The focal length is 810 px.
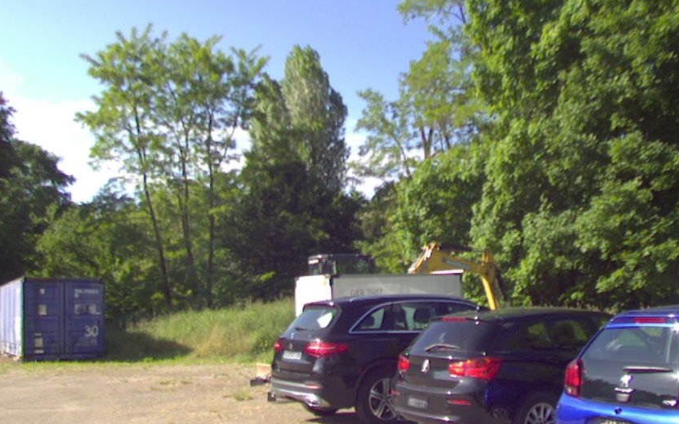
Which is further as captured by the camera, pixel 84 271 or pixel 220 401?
pixel 84 271

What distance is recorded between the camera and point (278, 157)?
44.5 m

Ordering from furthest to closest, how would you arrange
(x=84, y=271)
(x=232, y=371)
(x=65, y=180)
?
(x=65, y=180) > (x=84, y=271) > (x=232, y=371)

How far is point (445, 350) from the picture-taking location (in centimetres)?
788

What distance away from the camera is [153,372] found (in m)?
21.7

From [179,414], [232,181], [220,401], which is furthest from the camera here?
[232,181]

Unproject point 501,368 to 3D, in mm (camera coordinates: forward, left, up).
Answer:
(7573, -1539, -1447)

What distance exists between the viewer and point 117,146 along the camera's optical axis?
43831 mm

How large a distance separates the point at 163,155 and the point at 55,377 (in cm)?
2390

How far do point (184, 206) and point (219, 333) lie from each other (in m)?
20.7

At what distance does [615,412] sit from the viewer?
19.1 ft

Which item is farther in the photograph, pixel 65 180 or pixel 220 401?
pixel 65 180

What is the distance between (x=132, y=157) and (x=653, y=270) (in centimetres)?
2847

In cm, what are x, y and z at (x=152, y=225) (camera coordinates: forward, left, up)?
(4121, 957, -73)

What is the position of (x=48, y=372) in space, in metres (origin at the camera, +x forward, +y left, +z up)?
(22.32, 8.25, -4.42)

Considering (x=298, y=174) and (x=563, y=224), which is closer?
(x=563, y=224)

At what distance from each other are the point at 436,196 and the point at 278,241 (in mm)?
14219

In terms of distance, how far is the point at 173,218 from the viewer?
40.2 m

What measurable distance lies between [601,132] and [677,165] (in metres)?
3.37

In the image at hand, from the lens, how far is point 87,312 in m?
25.2

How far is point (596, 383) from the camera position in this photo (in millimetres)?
6019

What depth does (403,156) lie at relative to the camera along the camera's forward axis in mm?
40181

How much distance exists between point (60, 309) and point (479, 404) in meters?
20.1
